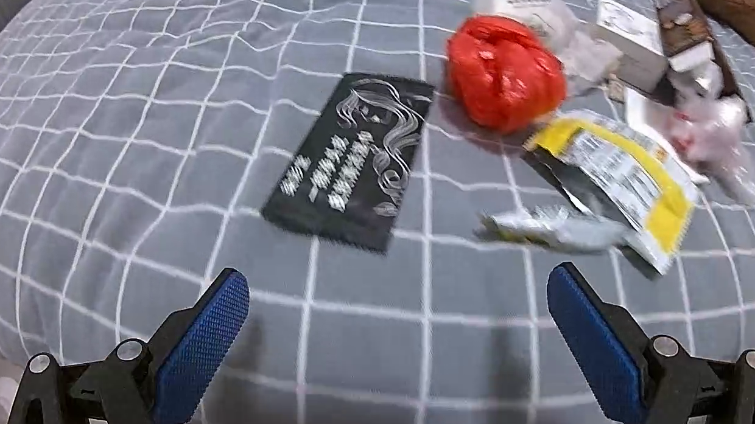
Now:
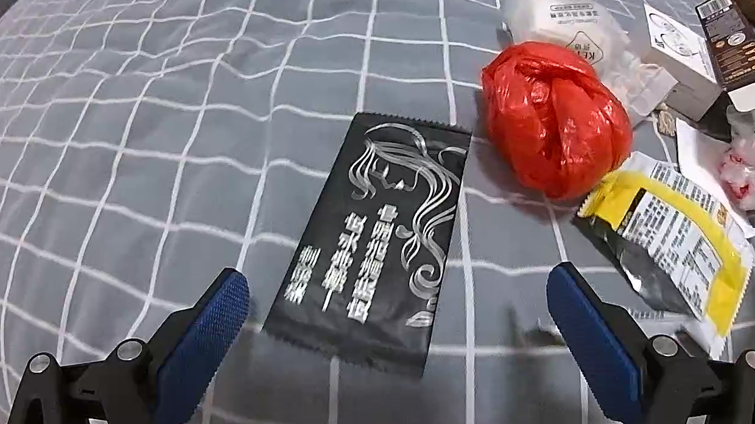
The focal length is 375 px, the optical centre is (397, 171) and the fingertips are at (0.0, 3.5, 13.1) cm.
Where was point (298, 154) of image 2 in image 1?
[297, 97]
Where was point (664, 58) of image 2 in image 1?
[611, 35]
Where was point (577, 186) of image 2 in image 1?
[516, 117]
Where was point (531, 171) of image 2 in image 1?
[479, 107]
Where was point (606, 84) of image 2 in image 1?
[551, 50]
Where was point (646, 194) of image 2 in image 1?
[584, 132]
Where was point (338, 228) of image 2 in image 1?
[325, 145]
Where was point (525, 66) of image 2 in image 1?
[476, 31]
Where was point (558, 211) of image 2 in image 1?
[509, 148]
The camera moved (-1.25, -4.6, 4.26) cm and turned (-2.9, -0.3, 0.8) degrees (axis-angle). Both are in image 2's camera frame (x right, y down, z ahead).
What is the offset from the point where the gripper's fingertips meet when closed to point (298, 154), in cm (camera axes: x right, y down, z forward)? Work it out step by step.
In image 1: (297, 97)
Lens distortion: small
Corrected for the turn = (297, 97) rotated by (2.9, 0.3, -0.8) degrees = (297, 79)
Shift in y = 79 - 154 = -75 px
Pixels from centre = 79 - 171 = -92 px
Depth = (focal length * move down - pixels from centre * move ahead) / shift = (375 * (-4.6) - (-92) * 4.26) / (-75) = (-1725 - (-391.92)) / (-75) = -1333.08 / (-75) = 17.8 cm
Right of the camera = (x - centre x) * depth / focal length = (298 - 397) * 17.8 / 375 = -4.7 cm
Down from the camera = (y - centre y) * depth / focal length = (154 - 171) * 17.8 / 375 = -0.8 cm
Offset = (right, down, depth) - fingertips = (-4.7, -0.8, 17.8) - (0.0, 3.5, 13.1) = (-4.7, -4.3, 4.7) cm
Between the fingers? no
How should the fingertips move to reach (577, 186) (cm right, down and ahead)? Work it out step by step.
In image 1: (516, 117)
Lens distortion: noticeable, but triangulation still works here
Corrected for the turn = (516, 117) rotated by (2.9, 0.3, -0.8) degrees = (518, 96)
Shift in y = 96 - 186 = -90 px
Pixels from centre = 96 - 171 = -75 px
Depth = (focal length * move down - pixels from centre * move ahead) / shift = (375 * (-4.6) - (-75) * 4.26) / (-90) = (-1725 - (-319.5)) / (-90) = -1405.5 / (-90) = 15.6 cm
Right of the camera: about 8.2 cm
Down from the camera: about 0.7 cm
Offset = (right, down, depth) - fingertips = (8.2, 0.7, 15.6) - (0.0, 3.5, 13.1) = (8.2, -2.8, 2.5) cm
Between the fingers? no
